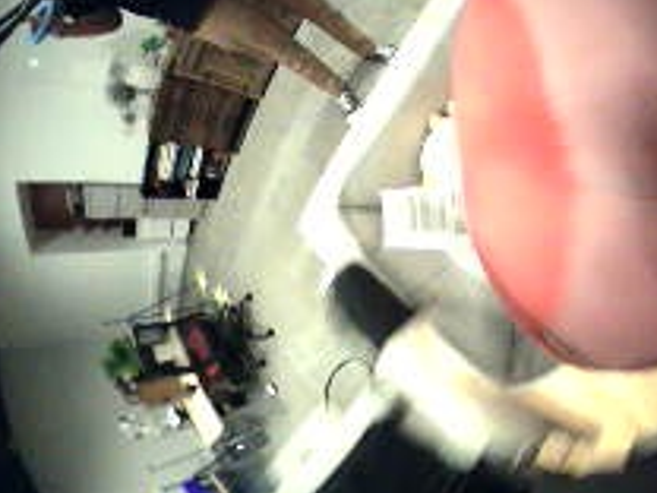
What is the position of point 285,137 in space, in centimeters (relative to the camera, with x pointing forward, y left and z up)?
(160.8, 32.1, 79.5)

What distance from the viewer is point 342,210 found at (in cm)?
23.5

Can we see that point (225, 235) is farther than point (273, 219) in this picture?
Yes

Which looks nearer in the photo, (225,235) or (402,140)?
(402,140)

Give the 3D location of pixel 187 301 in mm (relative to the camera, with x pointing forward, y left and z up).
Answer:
(3146, 2035, -847)

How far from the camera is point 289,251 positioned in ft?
5.54

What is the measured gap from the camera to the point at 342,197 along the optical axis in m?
0.23

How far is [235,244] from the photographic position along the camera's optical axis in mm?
2200

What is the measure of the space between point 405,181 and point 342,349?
4.606 feet

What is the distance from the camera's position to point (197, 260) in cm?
295.3

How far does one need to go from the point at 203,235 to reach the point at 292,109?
1.96m

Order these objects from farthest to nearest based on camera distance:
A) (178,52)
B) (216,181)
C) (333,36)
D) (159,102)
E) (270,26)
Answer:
(216,181)
(159,102)
(178,52)
(333,36)
(270,26)

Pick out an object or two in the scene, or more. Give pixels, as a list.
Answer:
- wooden shelf (74, 206)

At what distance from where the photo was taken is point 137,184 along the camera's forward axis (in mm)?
1846

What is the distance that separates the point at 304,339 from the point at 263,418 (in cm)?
152.4

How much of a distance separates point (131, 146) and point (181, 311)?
8.009ft

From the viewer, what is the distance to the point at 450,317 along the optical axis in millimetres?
187

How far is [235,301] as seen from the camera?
2.33 meters
